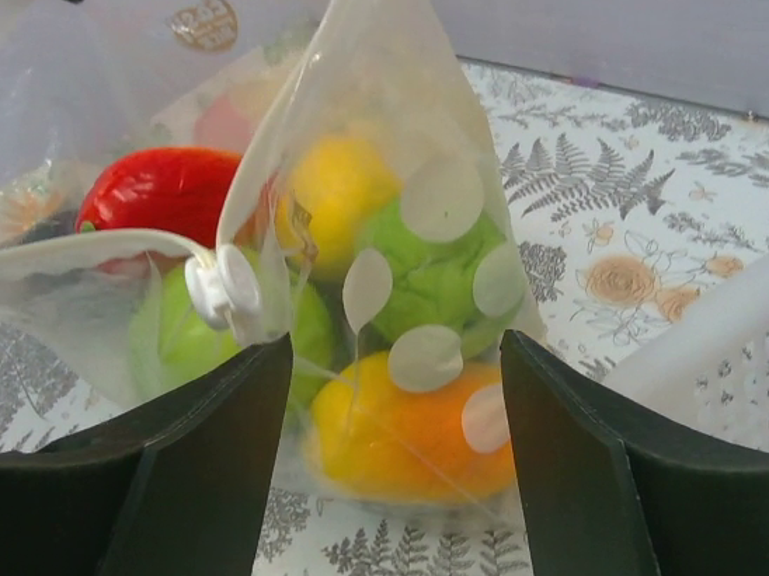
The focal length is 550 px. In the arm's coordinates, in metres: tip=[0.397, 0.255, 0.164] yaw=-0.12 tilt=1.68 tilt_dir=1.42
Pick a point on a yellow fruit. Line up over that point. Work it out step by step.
Yellow fruit: at (388, 443)
Going straight down, the gripper lands at: (459, 490)
Offset right in the image ~ -0.021 m
Offset up in the image ~ 0.010 m
Image right, in the arm's axes = (cos(yaw), sin(yaw)) = (cos(-0.12), sin(-0.12)) = (0.993, -0.120)
Image up, in the arm's axes = (-sin(yaw), cos(yaw)) = (0.120, 0.993)
Move = offset right * image right + offset up * image up = -0.021 * (0.993, -0.120) + 0.010 * (0.120, 0.993) = (-0.020, 0.012) m
Target = tip + move = (0.397, 0.255) + (-0.020, 0.012) = (0.377, 0.267) m
Length of the move = sqrt((-0.020)**2 + 0.012**2) = 0.023 m
Lined up already (within 0.02 m)? 0.023 >= 0.02, so no
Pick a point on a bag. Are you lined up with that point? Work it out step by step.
Bag: at (228, 119)
Going straight down, the gripper lands at: (459, 490)
Offset right in the image ~ -0.070 m
Offset up in the image ~ 0.121 m
Image right, in the arm's axes = (cos(yaw), sin(yaw)) = (cos(-0.12), sin(-0.12)) = (0.993, -0.120)
Image up, in the arm's axes = (-sin(yaw), cos(yaw)) = (0.120, 0.993)
Move = offset right * image right + offset up * image up = -0.070 * (0.993, -0.120) + 0.121 * (0.120, 0.993) = (-0.055, 0.129) m
Target = tip + move = (0.397, 0.255) + (-0.055, 0.129) = (0.342, 0.384) m
Length of the move = sqrt((-0.055)**2 + 0.129**2) = 0.140 m
Lined up (within 0.02 m)? 0.140 >= 0.02, so no
